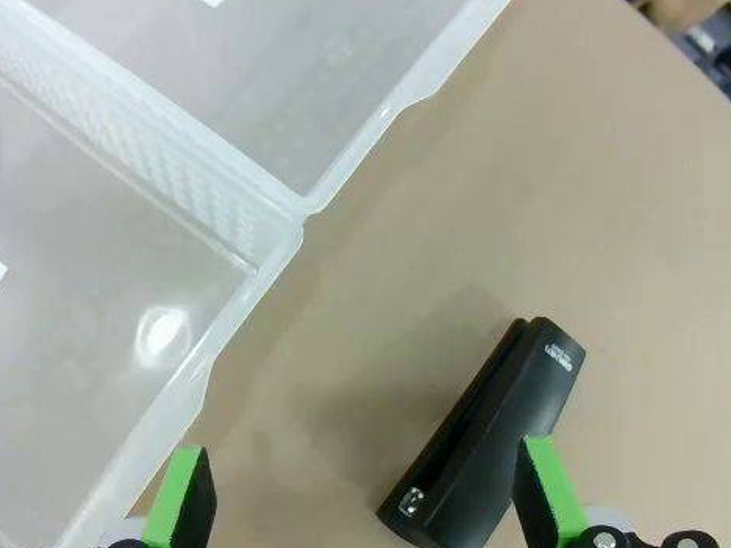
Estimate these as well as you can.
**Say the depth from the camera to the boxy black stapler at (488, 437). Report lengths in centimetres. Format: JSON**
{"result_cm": 22.0}

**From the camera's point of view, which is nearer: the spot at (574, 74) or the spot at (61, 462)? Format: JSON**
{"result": "spot at (61, 462)"}

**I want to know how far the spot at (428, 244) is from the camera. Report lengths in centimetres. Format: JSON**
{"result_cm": 27.7}

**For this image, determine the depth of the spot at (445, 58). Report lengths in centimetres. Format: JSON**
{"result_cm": 21.5}

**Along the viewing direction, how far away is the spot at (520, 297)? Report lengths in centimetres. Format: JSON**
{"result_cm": 28.1}

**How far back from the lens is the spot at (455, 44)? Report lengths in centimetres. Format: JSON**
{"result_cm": 21.6}

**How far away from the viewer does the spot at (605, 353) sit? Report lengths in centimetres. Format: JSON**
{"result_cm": 28.4}

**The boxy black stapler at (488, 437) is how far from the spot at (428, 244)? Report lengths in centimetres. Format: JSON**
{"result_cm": 10.1}

